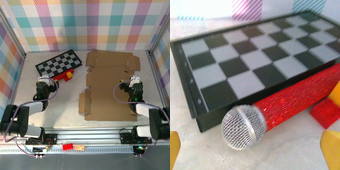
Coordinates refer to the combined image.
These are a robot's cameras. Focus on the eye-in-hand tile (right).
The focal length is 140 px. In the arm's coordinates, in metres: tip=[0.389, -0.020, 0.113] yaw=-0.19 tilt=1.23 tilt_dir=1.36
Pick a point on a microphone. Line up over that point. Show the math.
Microphone: pixel (243, 126)
Going straight down, the gripper lands at: (247, 162)
Offset right in the image ≈ -0.004 m
Offset up in the image ≈ 0.032 m
Image right, in the arm's axes = (cos(yaw), sin(yaw)) = (cos(-0.19), sin(-0.19)) = (0.982, -0.189)
Image up, in the arm's axes = (-sin(yaw), cos(yaw)) = (0.189, 0.982)
Move = offset right × image right + offset up × image up = -0.004 × (0.982, -0.189) + 0.032 × (0.189, 0.982) = (0.002, 0.032) m
Goal = tip + move = (0.389, -0.020) + (0.002, 0.032) = (0.391, 0.012) m
Length of the move = √(0.002² + 0.032²) = 0.032 m
Lined up before moving (within 0.02 m)? 0.032 ≥ 0.02, so no
